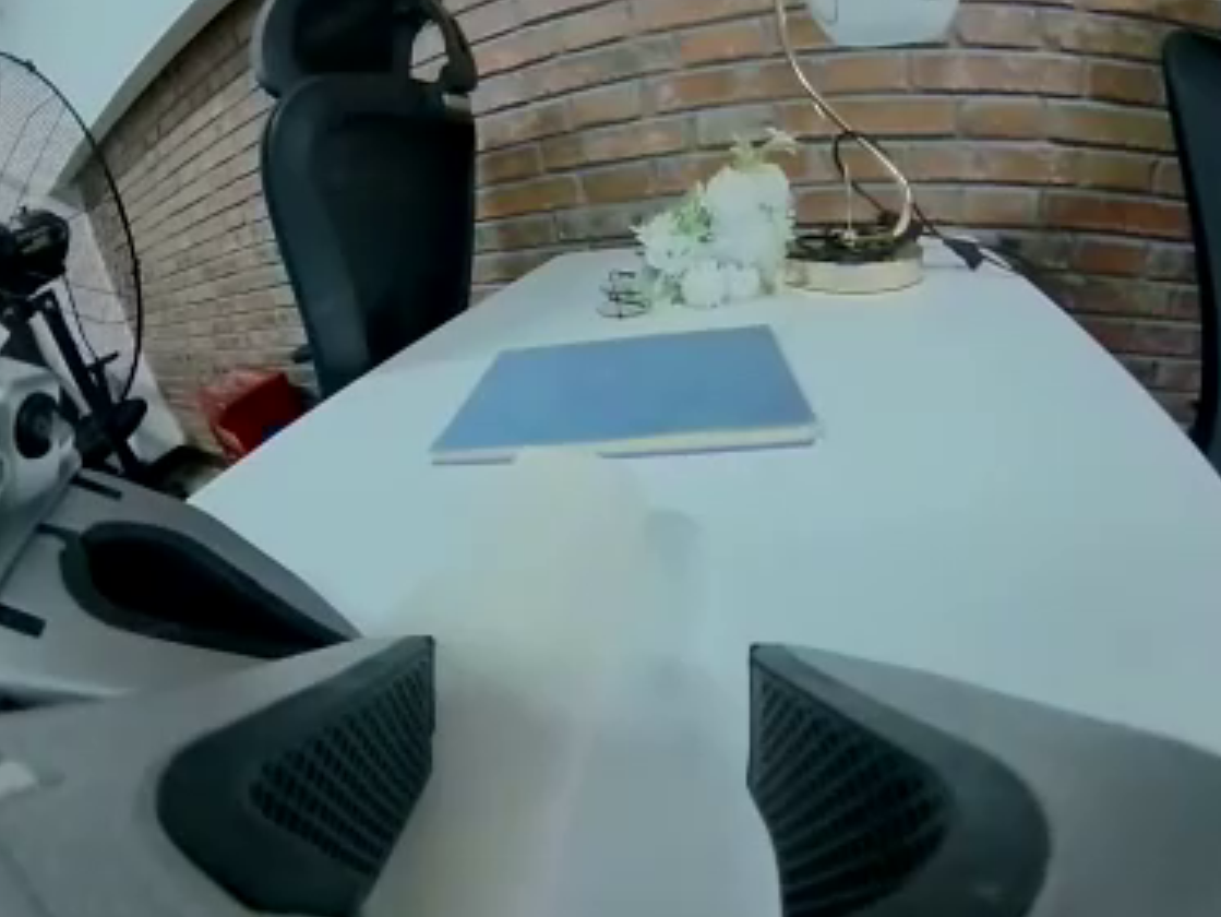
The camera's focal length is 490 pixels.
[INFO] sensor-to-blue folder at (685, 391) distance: 11.4 inches.
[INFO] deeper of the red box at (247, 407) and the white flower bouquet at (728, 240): The red box.
